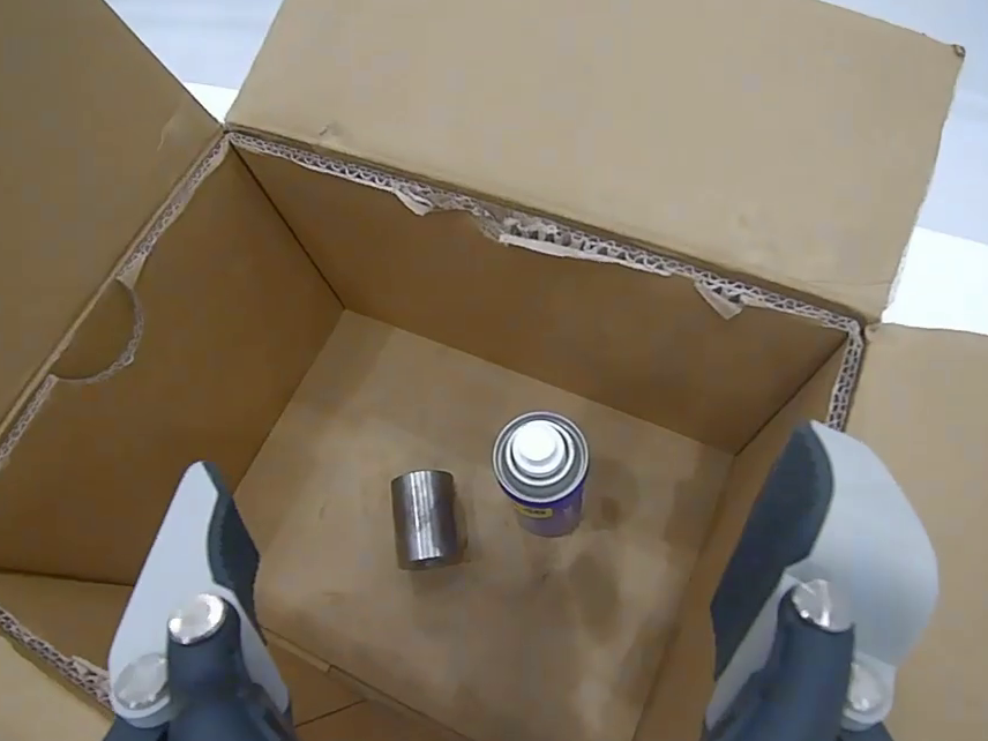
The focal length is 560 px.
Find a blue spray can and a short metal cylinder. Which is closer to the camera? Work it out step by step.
Blue spray can: at (540, 483), depth ≈ 24.0 cm
Short metal cylinder: at (426, 518), depth ≈ 31.1 cm
Depths: 24.0 < 31.1
Closer: blue spray can
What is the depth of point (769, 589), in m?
0.08
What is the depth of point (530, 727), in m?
0.31
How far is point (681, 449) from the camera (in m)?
0.35
